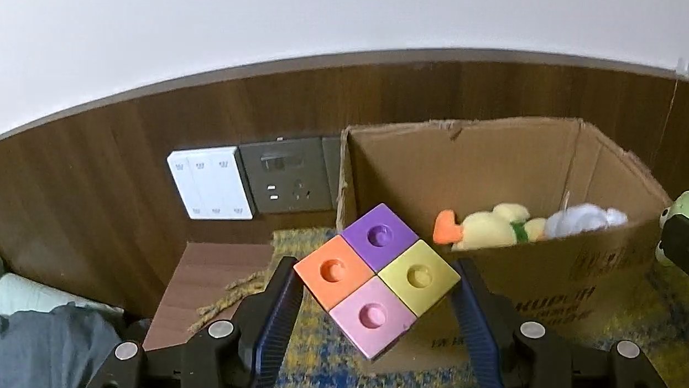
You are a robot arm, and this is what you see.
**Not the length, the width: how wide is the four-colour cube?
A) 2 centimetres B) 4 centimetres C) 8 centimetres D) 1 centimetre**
B

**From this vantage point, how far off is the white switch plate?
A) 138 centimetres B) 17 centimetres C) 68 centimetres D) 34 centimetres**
D

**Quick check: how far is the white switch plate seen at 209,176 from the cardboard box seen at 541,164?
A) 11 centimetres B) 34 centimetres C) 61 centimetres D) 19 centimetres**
B

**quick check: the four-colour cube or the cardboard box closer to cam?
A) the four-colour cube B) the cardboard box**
A

